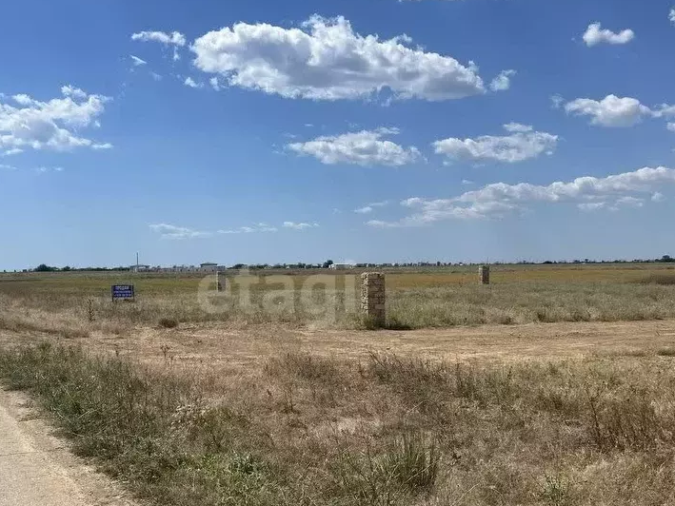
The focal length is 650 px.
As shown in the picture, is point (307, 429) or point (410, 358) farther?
point (410, 358)

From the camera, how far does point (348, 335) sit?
77.8ft

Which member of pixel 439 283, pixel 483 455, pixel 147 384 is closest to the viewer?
pixel 483 455

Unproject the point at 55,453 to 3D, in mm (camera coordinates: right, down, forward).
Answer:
(-2989, 2129, 6606)

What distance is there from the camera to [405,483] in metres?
5.57

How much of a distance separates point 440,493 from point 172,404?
4.28 meters

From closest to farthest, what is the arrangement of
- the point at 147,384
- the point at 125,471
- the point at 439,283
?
the point at 125,471 → the point at 147,384 → the point at 439,283

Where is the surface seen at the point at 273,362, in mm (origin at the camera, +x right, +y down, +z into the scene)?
(-1361, 2350, 13757)

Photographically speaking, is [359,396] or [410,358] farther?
[410,358]

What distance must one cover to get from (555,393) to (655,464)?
11.0 ft

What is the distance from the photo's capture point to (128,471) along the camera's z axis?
5.85 m

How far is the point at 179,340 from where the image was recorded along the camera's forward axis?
20882mm

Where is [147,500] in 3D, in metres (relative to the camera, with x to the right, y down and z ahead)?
(-1.55, 2.03, 5.13)

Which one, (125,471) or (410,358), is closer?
(125,471)

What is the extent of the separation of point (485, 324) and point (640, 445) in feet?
64.1

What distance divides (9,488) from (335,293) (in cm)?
4653

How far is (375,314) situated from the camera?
26.5 metres

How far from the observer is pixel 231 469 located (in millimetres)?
5477

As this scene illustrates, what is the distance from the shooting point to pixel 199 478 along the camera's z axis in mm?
5409

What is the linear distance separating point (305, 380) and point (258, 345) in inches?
316

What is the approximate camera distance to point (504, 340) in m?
20.7

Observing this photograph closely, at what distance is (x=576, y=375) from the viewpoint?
12010 mm

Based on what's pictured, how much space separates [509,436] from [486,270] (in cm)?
5426
